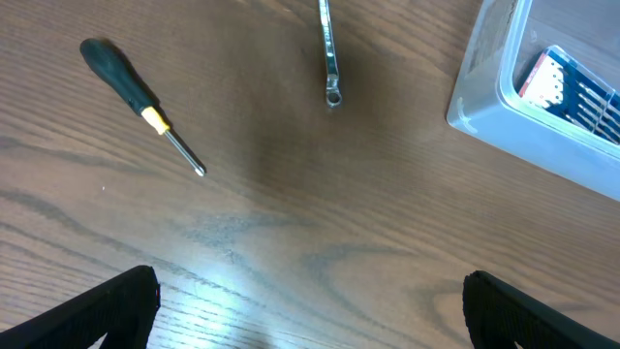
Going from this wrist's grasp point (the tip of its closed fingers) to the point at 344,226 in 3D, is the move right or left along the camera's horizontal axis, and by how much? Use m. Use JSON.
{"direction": "right", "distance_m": 0.031}

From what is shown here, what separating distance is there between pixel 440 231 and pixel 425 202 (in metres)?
0.032

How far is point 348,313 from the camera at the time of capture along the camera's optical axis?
0.287 metres

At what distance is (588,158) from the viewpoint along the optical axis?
0.827 ft

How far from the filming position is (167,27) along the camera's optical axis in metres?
0.289

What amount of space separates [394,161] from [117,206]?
0.833 ft

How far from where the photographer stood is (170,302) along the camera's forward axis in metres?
0.266

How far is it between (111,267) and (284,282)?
146 mm

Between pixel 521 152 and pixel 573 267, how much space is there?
137mm

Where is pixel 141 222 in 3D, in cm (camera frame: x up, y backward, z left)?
(-4.1, -26.9, 14.6)

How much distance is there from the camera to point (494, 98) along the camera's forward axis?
0.756ft

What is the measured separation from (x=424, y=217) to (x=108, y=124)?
0.994 feet

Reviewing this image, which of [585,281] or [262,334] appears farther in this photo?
[585,281]

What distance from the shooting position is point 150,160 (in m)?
0.275

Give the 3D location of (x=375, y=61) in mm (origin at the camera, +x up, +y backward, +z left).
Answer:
(114, -316, -64)

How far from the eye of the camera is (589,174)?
0.292 meters

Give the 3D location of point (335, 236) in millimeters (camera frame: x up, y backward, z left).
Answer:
(-57, -292, -22)

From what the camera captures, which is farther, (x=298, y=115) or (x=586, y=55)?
(x=586, y=55)

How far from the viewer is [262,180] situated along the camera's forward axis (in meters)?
0.287

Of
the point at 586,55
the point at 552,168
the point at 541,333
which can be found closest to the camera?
the point at 541,333

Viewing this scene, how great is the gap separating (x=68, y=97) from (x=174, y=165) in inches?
4.26

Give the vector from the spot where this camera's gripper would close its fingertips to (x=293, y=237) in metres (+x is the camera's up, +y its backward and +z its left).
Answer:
(-0.023, -0.191, 0.016)

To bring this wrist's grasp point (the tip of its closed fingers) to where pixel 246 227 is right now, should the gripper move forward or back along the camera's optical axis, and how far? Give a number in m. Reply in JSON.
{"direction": "forward", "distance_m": 0.186}

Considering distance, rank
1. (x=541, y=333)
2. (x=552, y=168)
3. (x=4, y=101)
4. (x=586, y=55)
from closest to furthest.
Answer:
(x=541, y=333) → (x=4, y=101) → (x=552, y=168) → (x=586, y=55)

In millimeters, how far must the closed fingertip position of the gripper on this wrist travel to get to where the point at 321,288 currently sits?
203

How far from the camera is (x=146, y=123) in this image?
0.278 meters

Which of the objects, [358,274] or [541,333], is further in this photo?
[358,274]
